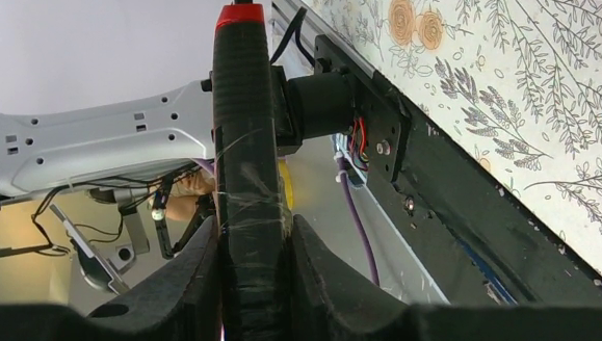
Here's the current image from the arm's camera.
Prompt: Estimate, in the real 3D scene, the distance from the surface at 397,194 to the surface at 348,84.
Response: 116mm

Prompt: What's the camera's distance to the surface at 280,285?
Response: 108mm

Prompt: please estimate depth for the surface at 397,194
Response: 419mm

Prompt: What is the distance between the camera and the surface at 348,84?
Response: 444mm

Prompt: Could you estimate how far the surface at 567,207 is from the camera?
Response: 248mm

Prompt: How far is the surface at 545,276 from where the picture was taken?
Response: 272mm

